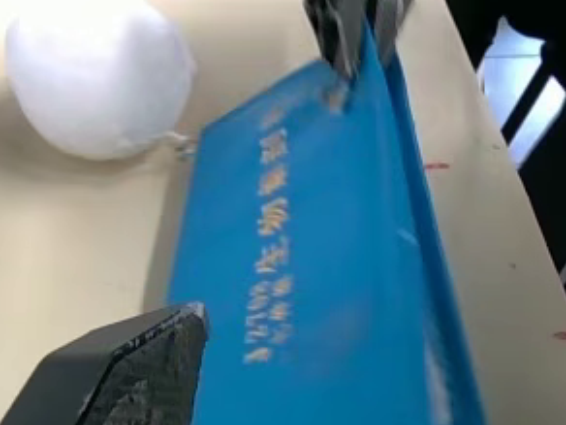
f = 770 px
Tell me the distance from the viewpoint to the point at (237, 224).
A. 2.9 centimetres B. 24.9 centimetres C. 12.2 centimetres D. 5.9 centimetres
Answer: B
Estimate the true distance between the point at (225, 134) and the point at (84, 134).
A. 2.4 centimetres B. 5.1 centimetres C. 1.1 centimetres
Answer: B
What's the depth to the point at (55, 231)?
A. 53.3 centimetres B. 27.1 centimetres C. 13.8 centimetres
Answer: B
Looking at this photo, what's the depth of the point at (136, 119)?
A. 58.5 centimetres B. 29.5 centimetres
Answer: B
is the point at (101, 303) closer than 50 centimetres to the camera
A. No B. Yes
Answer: B
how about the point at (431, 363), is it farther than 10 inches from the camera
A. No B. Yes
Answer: A
